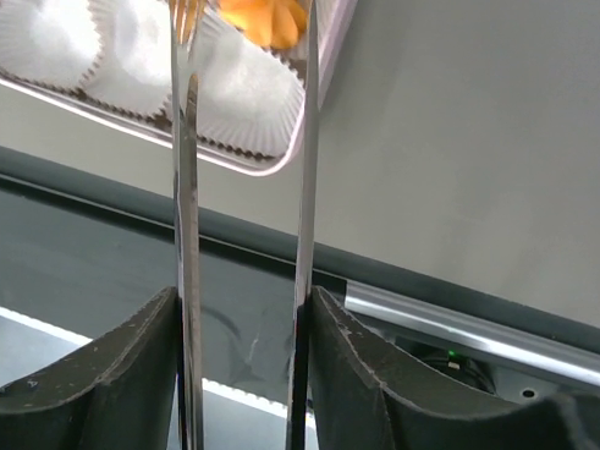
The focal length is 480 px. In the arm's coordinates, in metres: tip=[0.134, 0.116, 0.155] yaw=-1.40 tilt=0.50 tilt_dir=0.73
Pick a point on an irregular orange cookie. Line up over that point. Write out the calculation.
Irregular orange cookie: at (268, 11)
Going straight down, the gripper lands at: (317, 158)
Offset right in the picture ≈ -0.022 m
Offset up in the picture ≈ 0.078 m
Picture right, in the arm's axes = (cos(yaw), sin(yaw)) = (cos(-1.40), sin(-1.40)) = (0.170, -0.985)
Picture up, in the arm's axes = (-sin(yaw), cos(yaw)) = (0.985, 0.170)
Move = offset right · picture right + offset up · picture up = -0.022 · (0.170, -0.985) + 0.078 · (0.985, 0.170) = (0.073, 0.035) m
Goal = tip + move = (0.134, 0.116) + (0.073, 0.035) = (0.207, 0.151) m
Length of the move = √(0.073² + 0.035²) = 0.081 m
Lined up before moving (within 0.02 m)? 0.081 ≥ 0.02, so no
